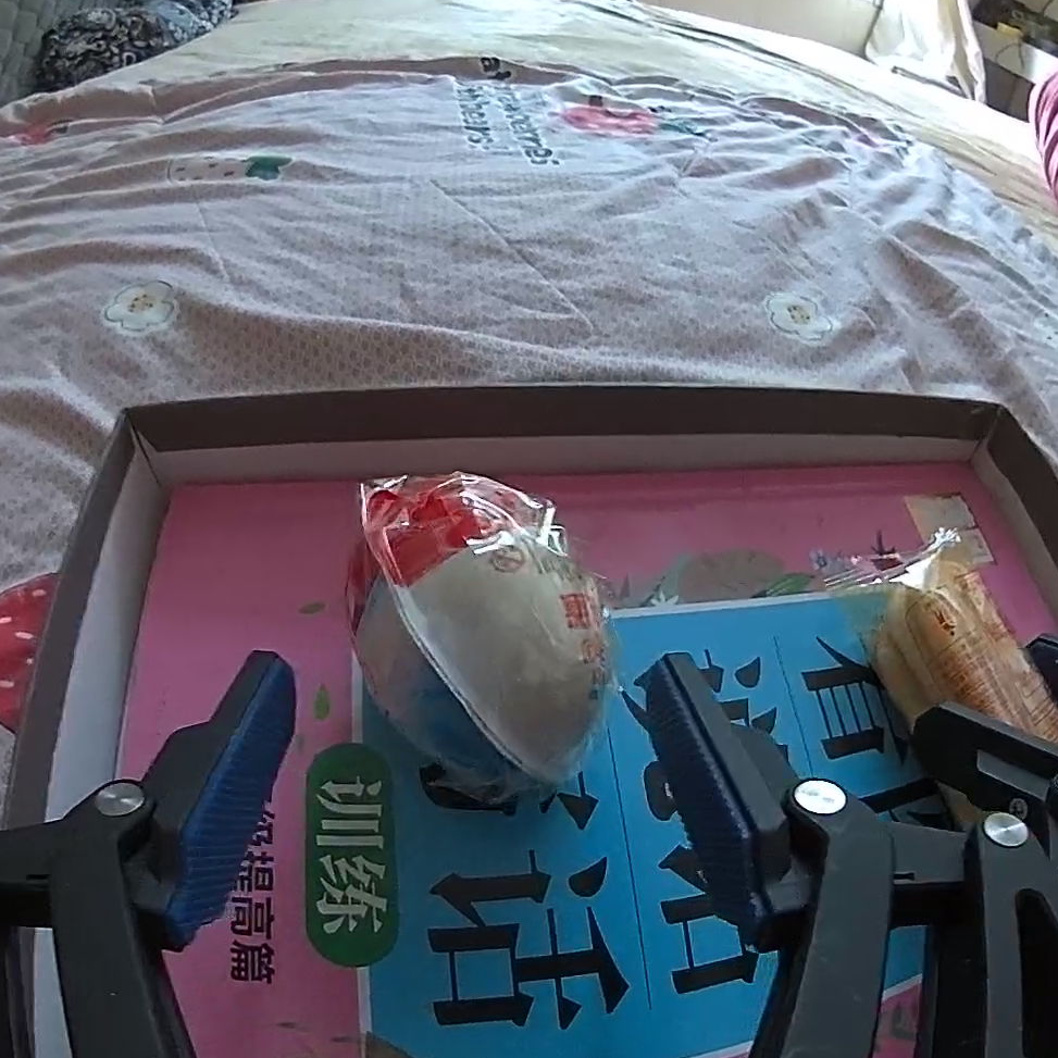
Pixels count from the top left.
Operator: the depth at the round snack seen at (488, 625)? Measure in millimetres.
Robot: About 118 mm
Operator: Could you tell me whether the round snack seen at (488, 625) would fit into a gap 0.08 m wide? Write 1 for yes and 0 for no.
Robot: 1
